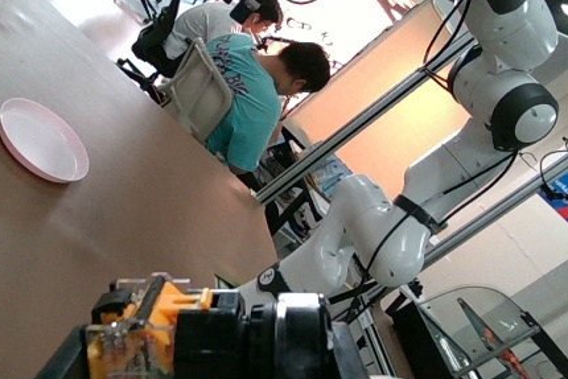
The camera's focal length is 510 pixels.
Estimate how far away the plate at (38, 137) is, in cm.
87.2
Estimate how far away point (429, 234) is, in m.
0.936
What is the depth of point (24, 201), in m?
0.775
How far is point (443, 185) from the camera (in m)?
0.887
